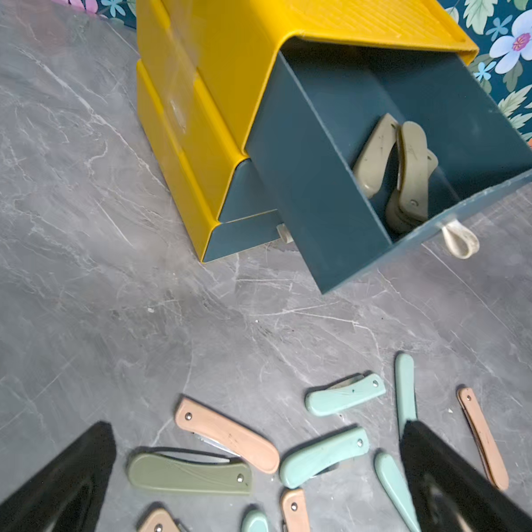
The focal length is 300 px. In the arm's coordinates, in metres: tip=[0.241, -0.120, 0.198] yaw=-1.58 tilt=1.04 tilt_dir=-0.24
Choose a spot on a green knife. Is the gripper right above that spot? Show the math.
Green knife: at (158, 471)
Where the gripper would land: (184, 446)
Gap right in the picture ~ -0.018 m
Gap up in the picture ~ -0.016 m
Picture right, in the arm's axes = (cos(yaw), sin(yaw)) = (cos(-1.58), sin(-1.58)) = (-0.009, -1.000)
Picture up, in the arm's axes = (-sin(yaw), cos(yaw)) = (1.000, -0.009)
Move = gap right * picture right + gap up * picture up = -0.018 * (-0.009, -1.000) + (-0.016) * (1.000, -0.009) = (-0.016, 0.018) m
Target = tip + move = (0.241, -0.120) + (-0.016, 0.018) = (0.225, -0.102) m
Distance to move = sqrt((-0.016)**2 + 0.018**2) = 0.024 m
Lined up (within 0.02 m)? 0.024 >= 0.02, so no
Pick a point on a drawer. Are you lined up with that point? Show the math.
Drawer: at (377, 87)
Where the gripper would land: (184, 446)
Gap right in the picture ~ 0.116 m
Gap up in the picture ~ 0.266 m
Picture right, in the arm's axes = (cos(yaw), sin(yaw)) = (cos(-1.58), sin(-1.58)) = (-0.009, -1.000)
Picture up, in the arm's axes = (-sin(yaw), cos(yaw)) = (1.000, -0.009)
Move = gap right * picture right + gap up * picture up = 0.116 * (-0.009, -1.000) + 0.266 * (1.000, -0.009) = (0.265, -0.118) m
Target = tip + move = (0.241, -0.120) + (0.265, -0.118) = (0.506, -0.238) m
Distance to move = sqrt(0.265**2 + (-0.118)**2) = 0.290 m
Lined up (within 0.02 m)? 0.290 >= 0.02, so no
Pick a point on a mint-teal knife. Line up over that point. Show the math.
Mint-teal knife: at (359, 389)
Where the gripper would land: (184, 446)
Gap right in the picture ~ 0.175 m
Gap up in the picture ~ 0.050 m
Picture right, in the arm's axes = (cos(yaw), sin(yaw)) = (cos(-1.58), sin(-1.58)) = (-0.009, -1.000)
Picture up, in the arm's axes = (-sin(yaw), cos(yaw)) = (1.000, -0.009)
Move = gap right * picture right + gap up * picture up = 0.175 * (-0.009, -1.000) + 0.050 * (1.000, -0.009) = (0.048, -0.175) m
Target = tip + move = (0.241, -0.120) + (0.048, -0.175) = (0.289, -0.295) m
Distance to move = sqrt(0.048**2 + (-0.175)**2) = 0.181 m
Lined up already (within 0.02 m)? 0.181 >= 0.02, so no
